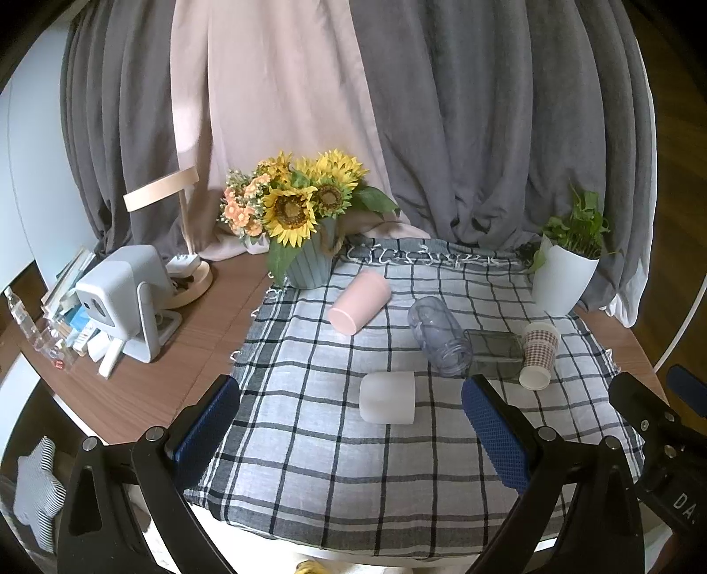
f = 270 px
Along the viewing direction, how far away is the spot at pixel column 445, row 407 in centimeters? Leave out the unit.

33.8

Measure the spot at pixel column 270, row 222 to the spot at pixel column 326, row 337, straight line. Use centimeters. Leave out the unit.

20.9

What's the depth to the spot at pixel column 270, row 222 in centimeters? Leave out the unit.

39.5

Depth reading at the spot at pixel column 326, row 337 in centimeters? Leave out the unit.

45.4

Say which is more distant from the camera: the spot at pixel column 275, row 333 or the spot at pixel column 223, row 281.

spot at pixel column 223, row 281

How much is the distance from the spot at pixel column 275, row 333 to the spot at pixel column 397, row 506 in centimeters? Leave out the unit.

34.0

What's the camera depth reading for the spot at pixel column 321, row 511 in centimeters? Leave out the unit.

23.2

